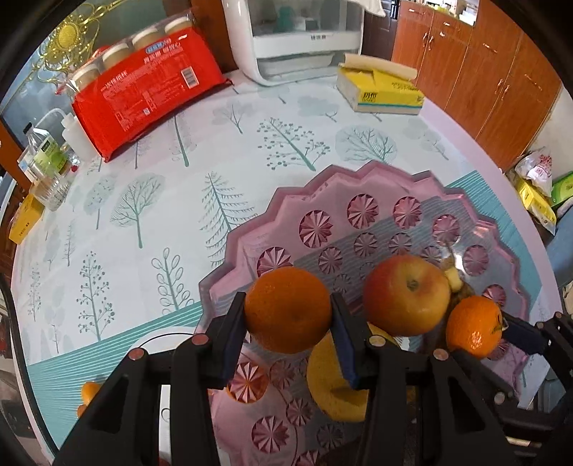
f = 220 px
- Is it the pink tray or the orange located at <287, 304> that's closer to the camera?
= orange
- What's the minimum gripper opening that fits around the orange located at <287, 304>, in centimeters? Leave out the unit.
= 4.1
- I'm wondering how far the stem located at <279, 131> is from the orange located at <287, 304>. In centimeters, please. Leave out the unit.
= 26.3
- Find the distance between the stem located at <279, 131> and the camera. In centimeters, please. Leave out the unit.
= 28.3
